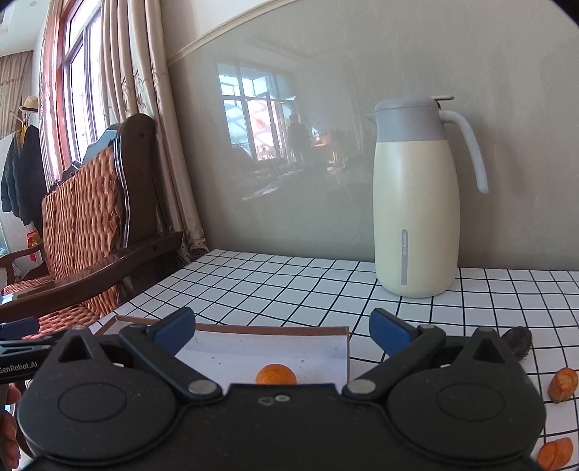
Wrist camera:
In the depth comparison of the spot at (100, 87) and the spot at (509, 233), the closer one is the spot at (509, 233).
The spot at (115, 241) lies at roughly 595 millimeters from the camera.
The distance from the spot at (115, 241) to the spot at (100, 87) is 572 millimeters.
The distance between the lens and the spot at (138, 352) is 67 millimeters.
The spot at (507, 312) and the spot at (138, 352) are 395 millimeters apart.
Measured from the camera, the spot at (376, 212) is 360 millimeters away.
